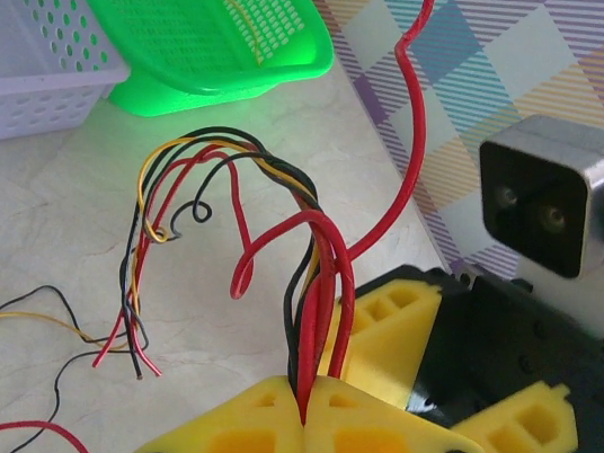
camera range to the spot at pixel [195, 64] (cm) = 46.4
